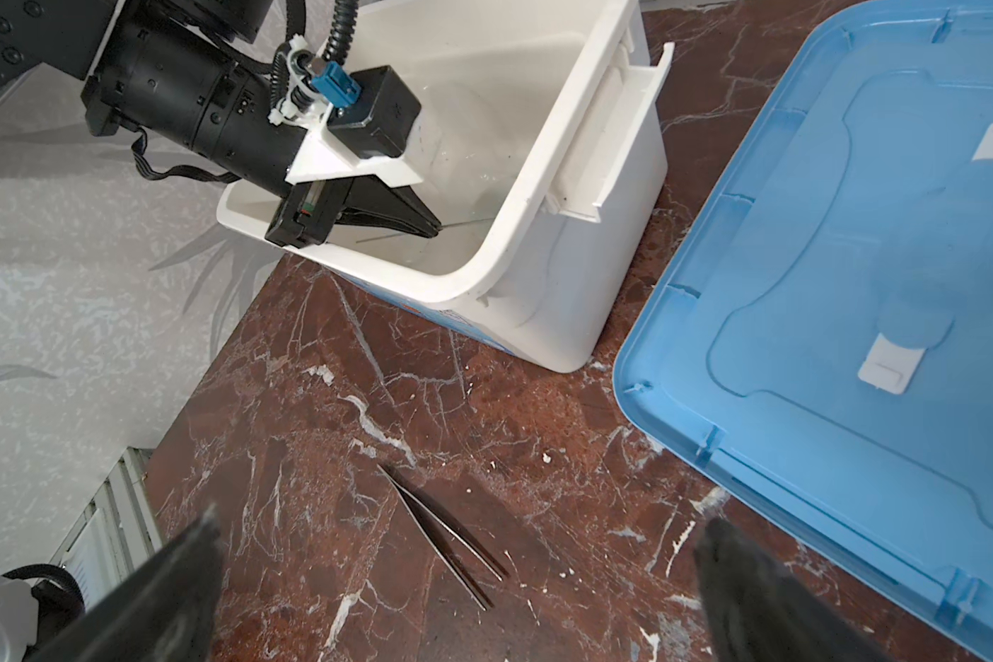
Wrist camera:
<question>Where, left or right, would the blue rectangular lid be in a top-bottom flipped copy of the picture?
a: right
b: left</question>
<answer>a</answer>
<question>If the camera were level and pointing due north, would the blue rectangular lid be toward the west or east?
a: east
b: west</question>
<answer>a</answer>
